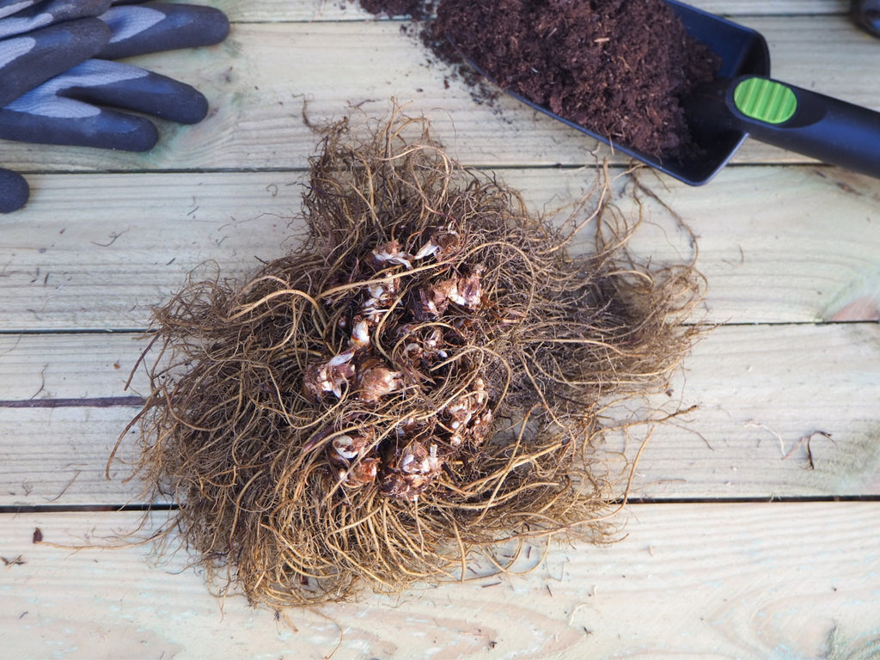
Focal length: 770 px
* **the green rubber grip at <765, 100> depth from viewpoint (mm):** 422
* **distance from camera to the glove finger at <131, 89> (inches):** 17.7
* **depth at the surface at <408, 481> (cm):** 39.2
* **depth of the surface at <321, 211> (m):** 0.418
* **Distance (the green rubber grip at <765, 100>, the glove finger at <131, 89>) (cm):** 36.1
